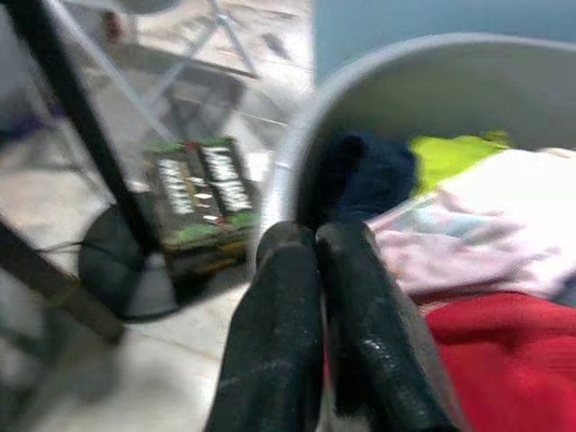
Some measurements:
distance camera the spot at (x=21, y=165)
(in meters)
0.921 m
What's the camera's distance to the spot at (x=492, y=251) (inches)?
6.5 in
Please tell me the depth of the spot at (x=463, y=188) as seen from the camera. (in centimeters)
19.6 cm
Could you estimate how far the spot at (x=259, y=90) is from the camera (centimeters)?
112.2 cm
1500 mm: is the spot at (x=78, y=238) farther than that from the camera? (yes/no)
No
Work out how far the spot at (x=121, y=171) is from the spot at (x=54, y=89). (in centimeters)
17.1 cm
